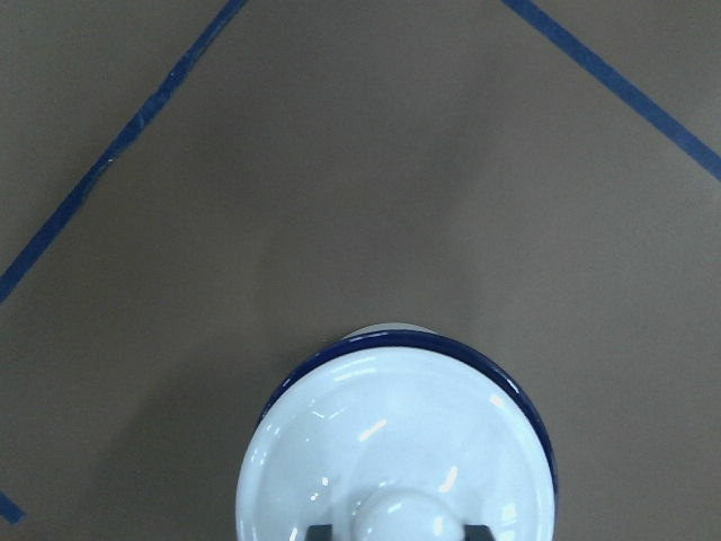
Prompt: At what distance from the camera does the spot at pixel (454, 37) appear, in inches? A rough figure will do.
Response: 12 inches

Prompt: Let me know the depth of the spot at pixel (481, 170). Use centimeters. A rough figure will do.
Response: 30 centimeters

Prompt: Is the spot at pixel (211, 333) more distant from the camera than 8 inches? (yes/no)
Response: yes

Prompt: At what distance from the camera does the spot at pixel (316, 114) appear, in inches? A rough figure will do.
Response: 12 inches

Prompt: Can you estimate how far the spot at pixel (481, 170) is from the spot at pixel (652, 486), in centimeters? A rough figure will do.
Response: 20 centimeters

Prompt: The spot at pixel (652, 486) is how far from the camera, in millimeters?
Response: 298 millimeters

